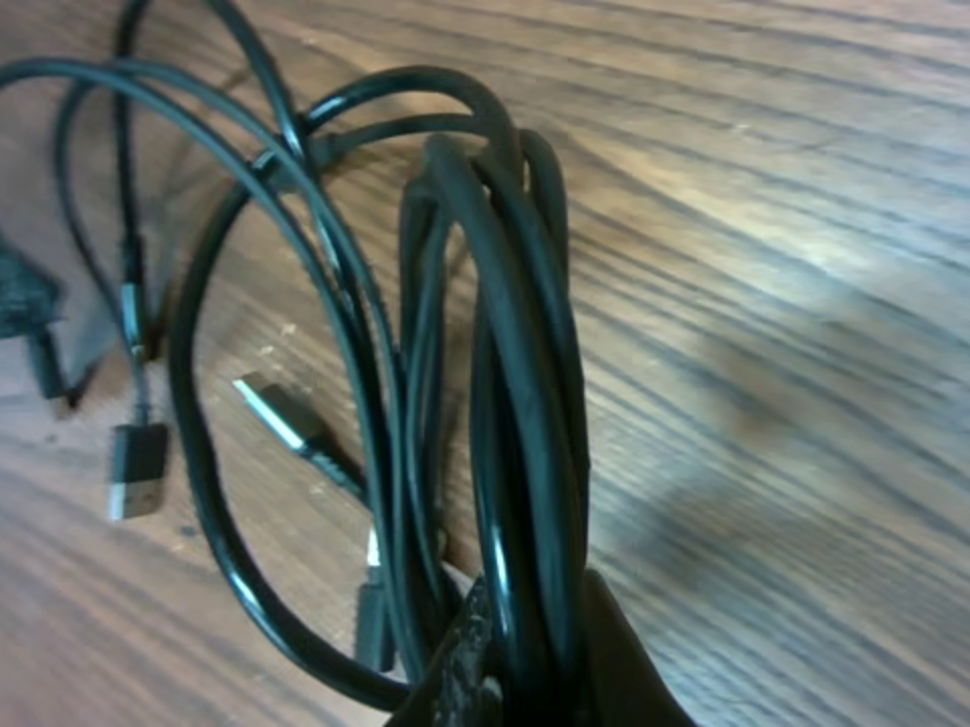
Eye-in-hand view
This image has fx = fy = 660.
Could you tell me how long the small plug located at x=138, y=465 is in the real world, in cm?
about 3.2 centimetres
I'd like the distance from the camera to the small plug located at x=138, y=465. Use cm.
about 21.3 centimetres
